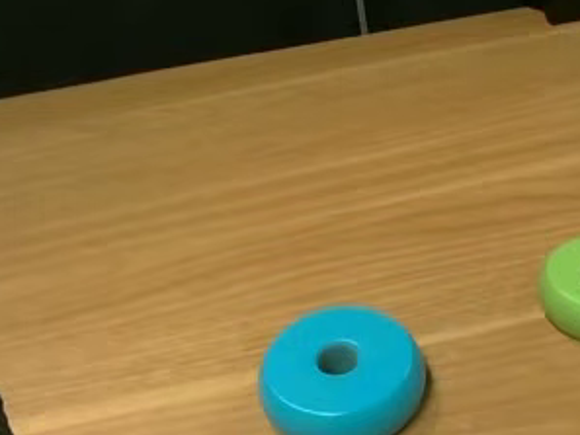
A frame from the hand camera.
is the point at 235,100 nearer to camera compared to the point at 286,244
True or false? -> false
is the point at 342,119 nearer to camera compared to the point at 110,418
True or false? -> false
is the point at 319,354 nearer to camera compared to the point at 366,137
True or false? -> true
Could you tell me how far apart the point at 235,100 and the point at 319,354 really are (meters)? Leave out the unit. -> 0.285
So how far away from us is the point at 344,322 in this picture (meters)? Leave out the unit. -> 0.305
